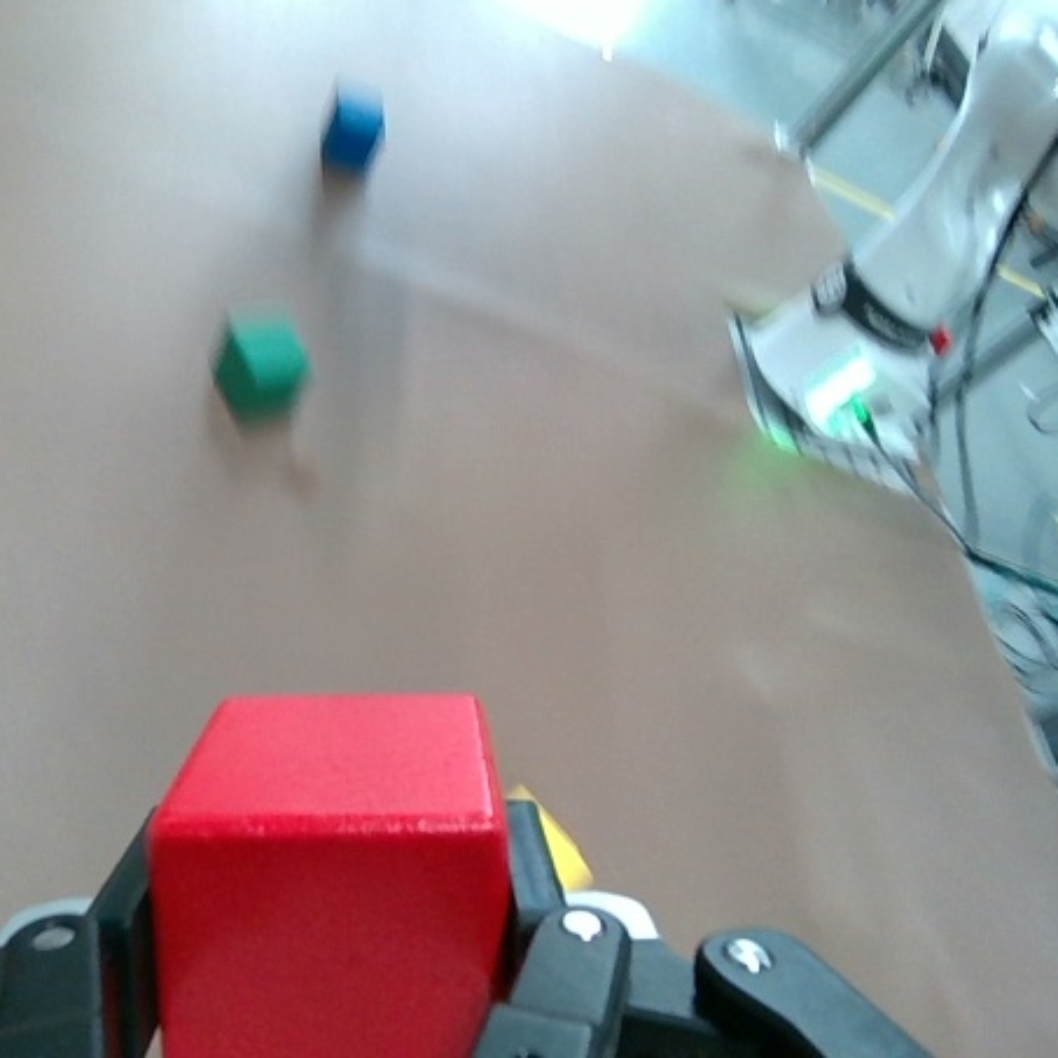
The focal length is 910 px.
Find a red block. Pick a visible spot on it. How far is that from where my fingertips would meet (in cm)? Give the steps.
Where the fingertips would meet: pixel (345, 850), depth ≈ 16.4 cm
Red block: pixel (330, 837), depth ≈ 11.6 cm
Forward = object depth − fingertip depth = 11.6 − 16.4 = -4.8 cm
Right of the fingertips ≈ 0.1 cm
Down from the fingertips ≈ -2.0 cm
Straight-line distance = √(forward² + right² + down²) = √((-4.8)² + 0.1² + (-2.0)²) = 5.2 cm
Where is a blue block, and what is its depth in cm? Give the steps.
Pixel: (356, 122)
Opposite edges: (343, 169), (364, 95)
Size in pixels = √((364 − 343)² + (169 − 95)²) = 77 px
Real size ≈ 7.2 cm
Distance = focal length × real size ÷ size in pixels = 910 × 7.2 ÷ 77 = 85.1 cm
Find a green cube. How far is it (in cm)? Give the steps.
Pixel: (262, 358)
Opposite edges: (216, 364), (307, 364)
Size in pixels = 307 − 216 = 91 px
Real size ≈ 6.8 cm
Distance = focal length × real size ÷ size in pixels = 910 × 6.8 ÷ 91 = 68.0 cm
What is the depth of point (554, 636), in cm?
67.1
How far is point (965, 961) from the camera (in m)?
0.648
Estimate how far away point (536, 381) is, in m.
0.848
